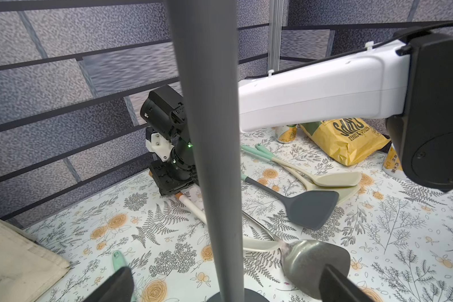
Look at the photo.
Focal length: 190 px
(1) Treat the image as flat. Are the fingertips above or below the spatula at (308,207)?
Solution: below
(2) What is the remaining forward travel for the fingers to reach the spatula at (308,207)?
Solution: ~24.7 cm
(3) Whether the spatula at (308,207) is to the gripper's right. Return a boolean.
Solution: true
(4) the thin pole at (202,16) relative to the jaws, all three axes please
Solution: 0.5 cm to the left; 9.8 cm up; 0.4 cm back
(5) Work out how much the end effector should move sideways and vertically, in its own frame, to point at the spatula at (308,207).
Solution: 17.2 cm to the right; 15.7 cm down
